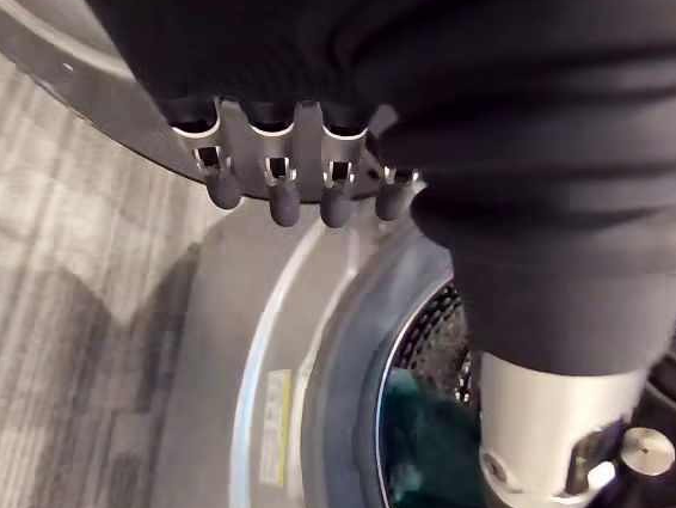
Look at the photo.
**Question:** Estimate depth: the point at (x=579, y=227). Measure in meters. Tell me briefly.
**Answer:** 0.056 m or so.

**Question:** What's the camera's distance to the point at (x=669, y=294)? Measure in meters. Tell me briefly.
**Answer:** Close to 0.062 m.

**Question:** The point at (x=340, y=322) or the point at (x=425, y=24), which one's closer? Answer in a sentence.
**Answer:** The point at (x=425, y=24) is nearer the lens.

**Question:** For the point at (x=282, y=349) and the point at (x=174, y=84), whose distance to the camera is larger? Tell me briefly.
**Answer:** The point at (x=282, y=349).

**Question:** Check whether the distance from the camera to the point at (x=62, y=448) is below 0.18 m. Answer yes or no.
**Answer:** No.

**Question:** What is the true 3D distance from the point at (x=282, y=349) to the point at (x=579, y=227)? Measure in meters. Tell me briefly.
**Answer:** roughly 0.279 m

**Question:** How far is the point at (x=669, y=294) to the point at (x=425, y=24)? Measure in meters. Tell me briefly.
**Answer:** Roughly 0.062 m.

